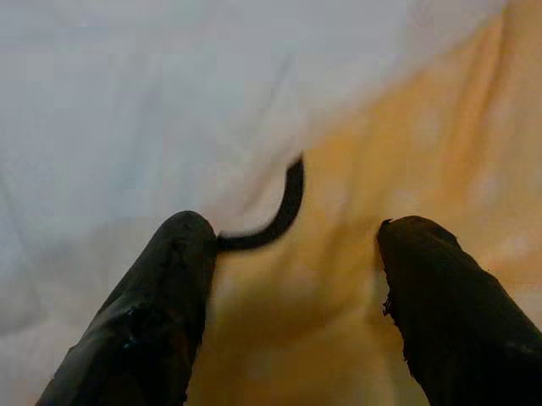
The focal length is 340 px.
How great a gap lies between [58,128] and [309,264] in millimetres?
89

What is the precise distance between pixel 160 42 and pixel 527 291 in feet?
0.442

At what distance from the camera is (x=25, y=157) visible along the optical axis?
0.104 m

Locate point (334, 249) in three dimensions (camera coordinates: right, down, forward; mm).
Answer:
(20, 15, 108)

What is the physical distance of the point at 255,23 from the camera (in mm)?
116

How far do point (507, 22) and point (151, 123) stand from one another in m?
0.131

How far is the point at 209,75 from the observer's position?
11.2cm

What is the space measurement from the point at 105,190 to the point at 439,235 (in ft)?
0.320

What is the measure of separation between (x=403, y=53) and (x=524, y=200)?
0.204ft

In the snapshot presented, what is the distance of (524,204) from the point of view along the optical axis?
0.104 m

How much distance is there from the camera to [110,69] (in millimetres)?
111

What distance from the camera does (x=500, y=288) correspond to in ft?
0.215

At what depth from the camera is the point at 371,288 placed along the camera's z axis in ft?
0.355

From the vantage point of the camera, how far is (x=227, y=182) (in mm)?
108

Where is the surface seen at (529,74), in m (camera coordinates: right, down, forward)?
(0.089, -0.044, 0.120)

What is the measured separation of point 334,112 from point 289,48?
0.027 m

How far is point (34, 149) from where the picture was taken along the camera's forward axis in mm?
104

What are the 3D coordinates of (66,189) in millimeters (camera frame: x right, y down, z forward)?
(-62, -3, 104)
